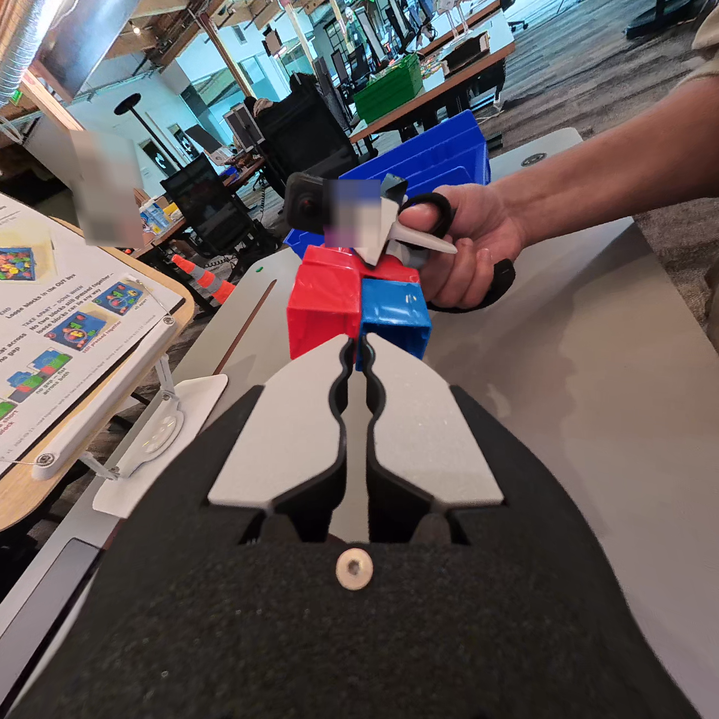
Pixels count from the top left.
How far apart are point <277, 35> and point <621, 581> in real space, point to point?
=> Looks like 731.4 centimeters.
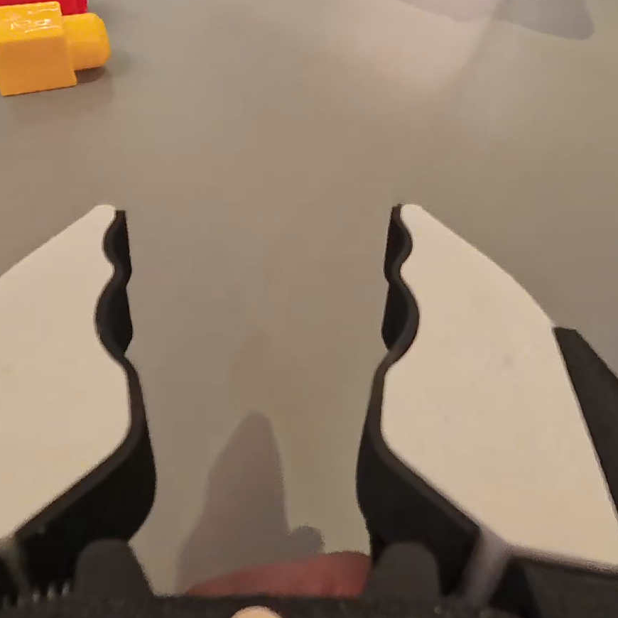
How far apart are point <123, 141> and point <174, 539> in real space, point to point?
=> Looks like 18.2 centimeters.
